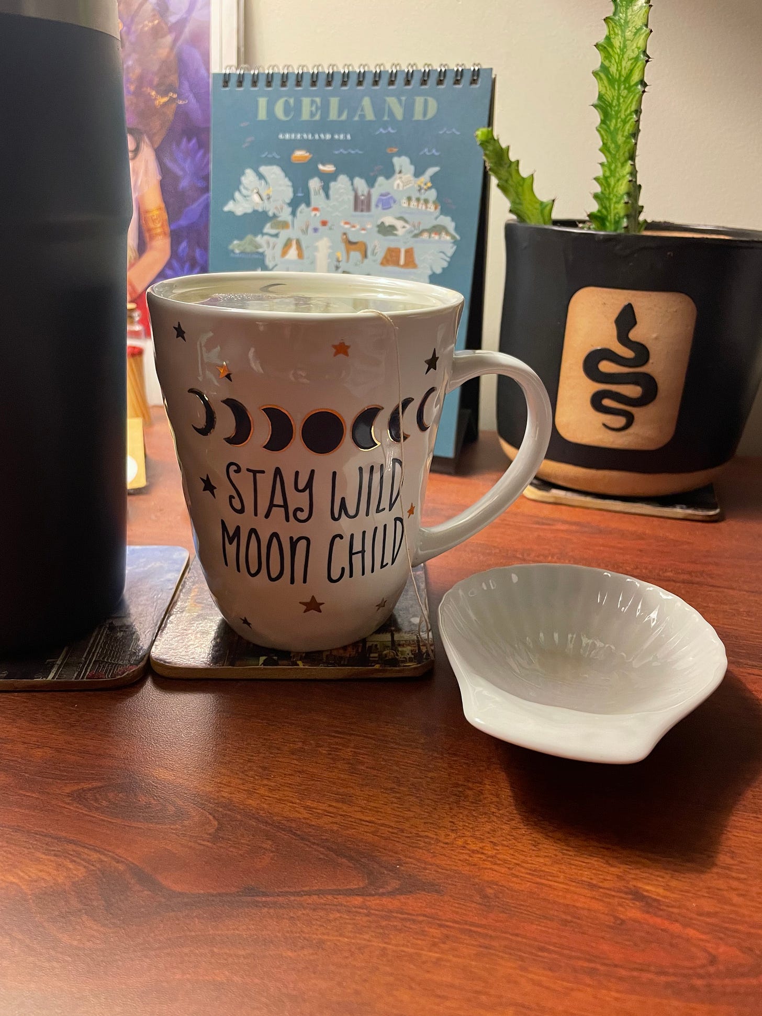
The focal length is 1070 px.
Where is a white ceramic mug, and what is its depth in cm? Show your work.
Location: (319, 440)
Endpoints: (301, 272), (337, 644)
Span in pixels = √((337 - 301)² + (644 - 272)²) = 374 px
Real span ≈ 11.4 cm
Depth = focal length × real span / span in pixels = 1070 × 11.4 / 374 = 32.6 cm
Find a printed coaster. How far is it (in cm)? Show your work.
Location: (246, 659)
Endpoints: (156, 641), (431, 647)
Span in pixels = √((431 - 156)² + (647 - 641)²) = 275 px
Real span ≈ 9.0 cm
Depth = focal length × real span / span in pixels = 1070 × 9.0 / 275 = 35.0 cm
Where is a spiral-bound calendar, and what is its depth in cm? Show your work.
Location: (356, 185)
Endpoints: (225, 72), (481, 289)
Span in pixels = √((481 - 225)² + (289 - 72)²) = 336 px
Real span ≈ 16.3 cm
Depth = focal length × real span / span in pixels = 1070 × 16.3 / 336 = 51.9 cm
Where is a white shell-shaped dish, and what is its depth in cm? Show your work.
Location: (577, 659)
Endpoints: (443, 637), (719, 682)
Span in pixels = √((719 - 443)² + (682 - 637)²) = 280 px
Real span ≈ 9.0 cm
Depth = focal length × real span / span in pixels = 1070 × 9.0 / 280 = 34.4 cm
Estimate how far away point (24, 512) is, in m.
0.32
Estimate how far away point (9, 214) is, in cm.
29.6
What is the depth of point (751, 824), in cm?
29.7
